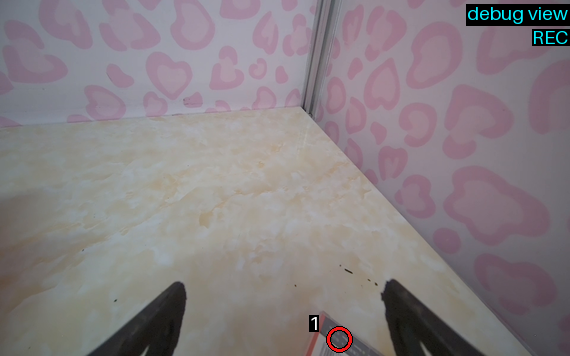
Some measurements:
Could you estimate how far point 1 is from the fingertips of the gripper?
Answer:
The gap is 0.092 m.
